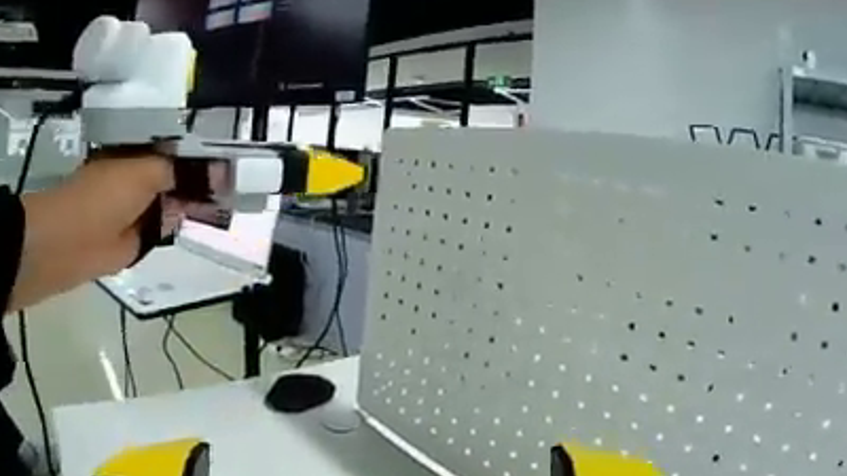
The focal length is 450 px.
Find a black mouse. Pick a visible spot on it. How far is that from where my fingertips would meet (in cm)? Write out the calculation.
Where the fingertips would meet: at (411, 421), depth: about 12.8 cm
Black mouse: at (293, 394), depth: about 58.3 cm
Ahead = object depth - fingertip depth = 58.3 - 12.8 = 45.5 cm
Right of the fingertips: about -12.2 cm
Down from the fingertips: about 15.9 cm
Straight-line distance = sqrt(ahead^2 + right^2 + down^2) = sqrt(45.5^2 + (-12.2)^2 + 15.9^2) = 49.7 cm
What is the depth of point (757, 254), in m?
0.215
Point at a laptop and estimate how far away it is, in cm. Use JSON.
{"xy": [212, 263], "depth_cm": 83.9}
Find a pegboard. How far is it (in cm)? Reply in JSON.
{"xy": [623, 238], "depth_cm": 29.8}
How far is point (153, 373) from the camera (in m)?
2.082
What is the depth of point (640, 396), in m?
0.282
